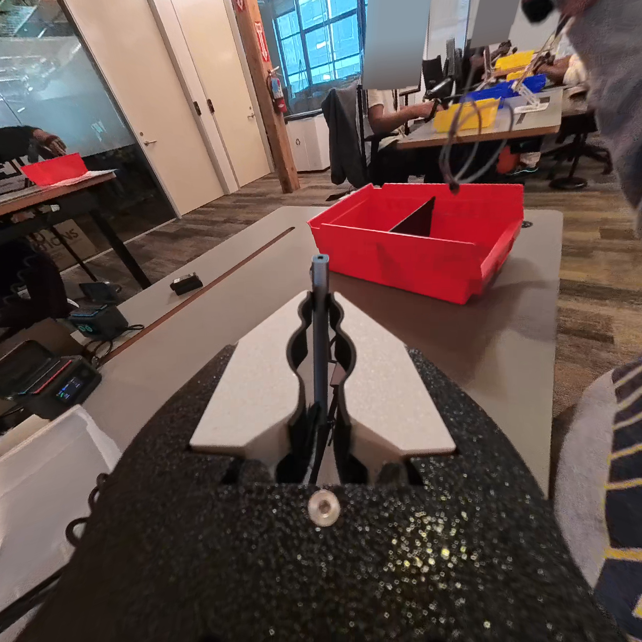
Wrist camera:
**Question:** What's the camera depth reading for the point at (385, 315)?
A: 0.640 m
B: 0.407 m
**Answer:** B

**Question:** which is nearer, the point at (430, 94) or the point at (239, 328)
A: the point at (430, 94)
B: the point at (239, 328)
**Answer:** B

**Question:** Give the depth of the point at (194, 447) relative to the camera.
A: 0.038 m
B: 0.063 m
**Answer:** B

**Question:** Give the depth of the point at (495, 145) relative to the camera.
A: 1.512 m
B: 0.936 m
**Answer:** A

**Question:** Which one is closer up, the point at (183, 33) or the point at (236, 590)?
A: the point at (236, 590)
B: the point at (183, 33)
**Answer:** A

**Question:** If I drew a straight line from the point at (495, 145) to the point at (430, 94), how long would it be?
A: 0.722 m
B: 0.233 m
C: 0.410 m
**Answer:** A

